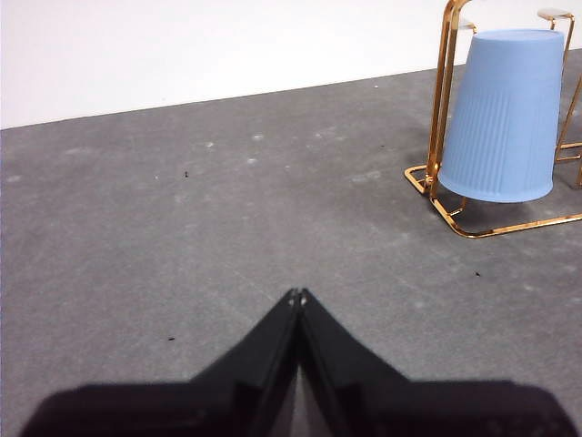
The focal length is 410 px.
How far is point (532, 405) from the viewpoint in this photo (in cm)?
5.3

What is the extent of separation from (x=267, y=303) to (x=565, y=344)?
18.8 centimetres

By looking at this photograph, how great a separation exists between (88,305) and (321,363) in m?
0.28

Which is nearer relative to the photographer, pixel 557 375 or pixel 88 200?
pixel 557 375

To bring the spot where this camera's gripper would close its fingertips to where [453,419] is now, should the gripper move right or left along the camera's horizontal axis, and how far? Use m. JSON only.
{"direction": "right", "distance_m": 0.019}

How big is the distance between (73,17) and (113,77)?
94 mm

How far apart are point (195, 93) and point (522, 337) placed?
598 millimetres

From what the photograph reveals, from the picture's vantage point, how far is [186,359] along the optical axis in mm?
261

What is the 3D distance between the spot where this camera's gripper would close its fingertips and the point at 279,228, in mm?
238

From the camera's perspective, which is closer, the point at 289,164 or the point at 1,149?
the point at 289,164

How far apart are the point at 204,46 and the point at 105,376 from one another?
0.54m

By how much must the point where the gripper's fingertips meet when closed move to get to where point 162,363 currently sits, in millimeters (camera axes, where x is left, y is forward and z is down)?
(85, 126, 63)

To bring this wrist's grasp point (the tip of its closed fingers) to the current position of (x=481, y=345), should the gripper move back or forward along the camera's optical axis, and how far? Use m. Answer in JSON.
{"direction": "forward", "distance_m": 0.119}

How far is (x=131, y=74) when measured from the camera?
0.65m

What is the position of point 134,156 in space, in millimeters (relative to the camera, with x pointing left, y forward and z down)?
(208, 526, -80)

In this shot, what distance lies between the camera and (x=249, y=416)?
65 millimetres

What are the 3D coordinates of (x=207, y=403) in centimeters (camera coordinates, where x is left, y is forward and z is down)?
(1.2, 5.4, 2.4)

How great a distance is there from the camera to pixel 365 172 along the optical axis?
0.45 m

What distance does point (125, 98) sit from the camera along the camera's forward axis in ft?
2.18

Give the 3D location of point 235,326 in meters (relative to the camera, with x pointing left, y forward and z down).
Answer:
(0.042, 0.280, 0.073)

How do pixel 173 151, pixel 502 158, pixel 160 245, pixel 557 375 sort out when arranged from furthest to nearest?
pixel 173 151 > pixel 160 245 > pixel 502 158 > pixel 557 375

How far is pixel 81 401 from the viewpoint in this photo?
0.05 meters

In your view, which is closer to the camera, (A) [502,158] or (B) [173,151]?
(A) [502,158]

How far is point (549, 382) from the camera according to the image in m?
0.23

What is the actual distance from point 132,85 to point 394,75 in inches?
17.29

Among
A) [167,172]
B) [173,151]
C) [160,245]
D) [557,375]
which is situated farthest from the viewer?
[173,151]

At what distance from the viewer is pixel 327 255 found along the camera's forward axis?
1.096 ft
